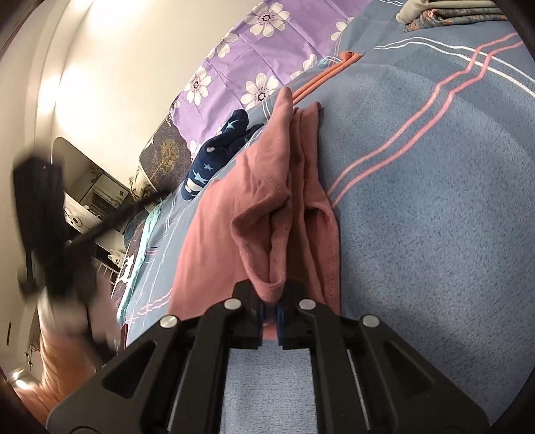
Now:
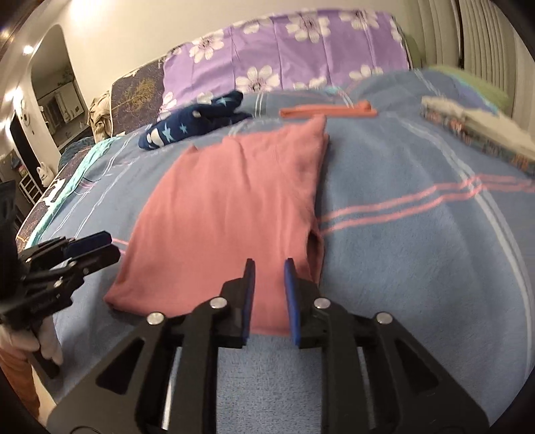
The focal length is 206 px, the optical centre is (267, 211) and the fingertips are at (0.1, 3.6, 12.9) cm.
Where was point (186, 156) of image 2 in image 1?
[207, 191]
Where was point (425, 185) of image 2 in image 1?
[427, 91]
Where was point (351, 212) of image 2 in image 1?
[356, 165]
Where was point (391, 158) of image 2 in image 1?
[381, 86]
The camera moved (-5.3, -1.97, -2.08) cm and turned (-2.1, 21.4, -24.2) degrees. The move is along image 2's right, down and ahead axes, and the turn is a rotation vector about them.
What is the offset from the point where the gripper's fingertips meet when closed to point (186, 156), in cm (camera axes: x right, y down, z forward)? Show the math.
Match in image 1: (207, 191)
Lens distortion: too large to triangulate
Estimated depth ≈ 27.6 cm
Right of the camera ≈ -11.9 cm
Down from the camera ≈ -8.0 cm
From the fingertips = (right, down, depth) - fingertips = (-11.9, -8.0, 27.6) - (0.1, 3.6, 12.9) = (-12.0, -11.6, 14.7) cm
If I closed now, would that point be between the fingertips? no
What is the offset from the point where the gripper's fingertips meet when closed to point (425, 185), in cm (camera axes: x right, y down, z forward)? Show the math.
Match in image 1: (427, 91)
Lens distortion: too large to triangulate
Estimated depth ≈ 15.7 cm
Right of the camera ≈ 15.5 cm
Down from the camera ≈ -2.6 cm
From the fingertips = (right, down, depth) - fingertips = (15.5, -2.6, 15.7) - (0.1, 3.6, 12.9) = (15.4, -6.2, 2.8) cm
If I closed now, would that point be between the fingertips? no
